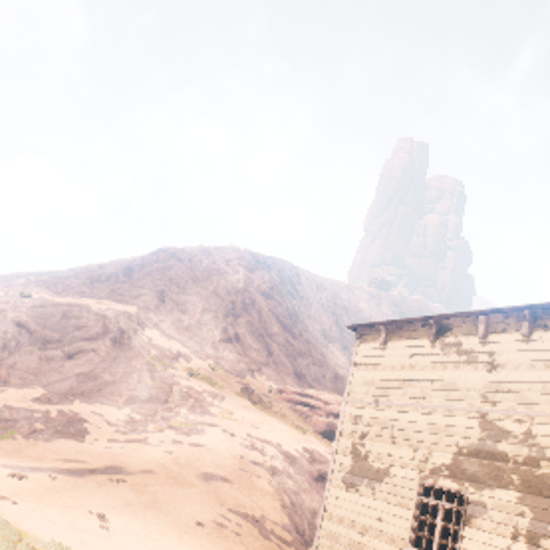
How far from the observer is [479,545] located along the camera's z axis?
13.4 metres

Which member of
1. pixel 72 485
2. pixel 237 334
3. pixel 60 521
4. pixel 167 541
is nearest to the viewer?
pixel 60 521

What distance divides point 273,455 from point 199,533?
11.3 m

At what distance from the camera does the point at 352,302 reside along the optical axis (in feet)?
263

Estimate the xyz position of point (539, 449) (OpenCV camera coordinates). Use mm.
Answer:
(4598, 3181, 13124)

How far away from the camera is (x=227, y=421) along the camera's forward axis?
110 feet

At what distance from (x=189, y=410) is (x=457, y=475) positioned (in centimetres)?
2206

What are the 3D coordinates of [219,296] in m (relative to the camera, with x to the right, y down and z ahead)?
(-5.51, 1.91, 58.07)

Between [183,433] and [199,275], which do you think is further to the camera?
[199,275]

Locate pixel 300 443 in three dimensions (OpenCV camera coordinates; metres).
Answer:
(0.96, 8.75, 34.44)

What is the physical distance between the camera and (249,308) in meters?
59.1

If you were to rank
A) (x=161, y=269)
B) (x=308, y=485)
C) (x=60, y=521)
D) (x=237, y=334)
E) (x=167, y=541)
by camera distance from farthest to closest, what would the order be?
(x=161, y=269)
(x=237, y=334)
(x=308, y=485)
(x=167, y=541)
(x=60, y=521)

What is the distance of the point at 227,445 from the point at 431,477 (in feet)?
54.5

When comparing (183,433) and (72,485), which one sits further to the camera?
(183,433)

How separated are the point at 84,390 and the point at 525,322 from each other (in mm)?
27682

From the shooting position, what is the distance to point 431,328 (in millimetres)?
16449

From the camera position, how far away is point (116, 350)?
41.0 m

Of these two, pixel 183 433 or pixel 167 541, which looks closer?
pixel 167 541

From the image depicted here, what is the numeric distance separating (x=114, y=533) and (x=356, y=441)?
6.71 meters

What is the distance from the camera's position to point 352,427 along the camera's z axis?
1783 cm

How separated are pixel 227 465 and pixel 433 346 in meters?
14.3

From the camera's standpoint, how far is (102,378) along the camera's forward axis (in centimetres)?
3736

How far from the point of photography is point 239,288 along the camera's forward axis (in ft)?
200
